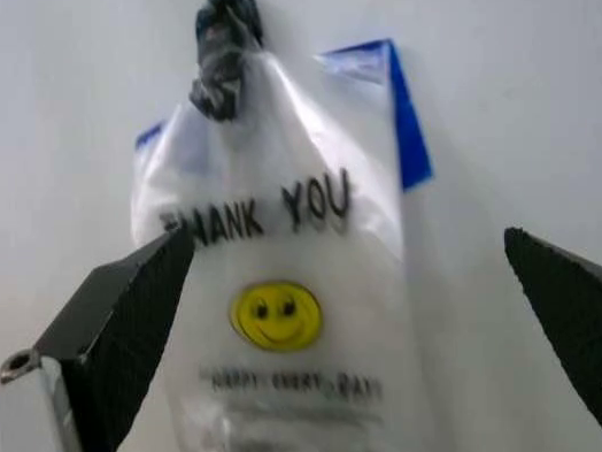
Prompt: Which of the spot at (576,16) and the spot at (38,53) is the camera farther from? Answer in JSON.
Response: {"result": "spot at (38,53)"}

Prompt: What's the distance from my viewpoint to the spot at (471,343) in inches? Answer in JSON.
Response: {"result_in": 15.2}

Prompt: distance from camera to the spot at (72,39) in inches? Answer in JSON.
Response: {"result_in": 18.1}

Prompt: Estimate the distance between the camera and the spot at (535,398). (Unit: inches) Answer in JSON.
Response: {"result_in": 14.9}

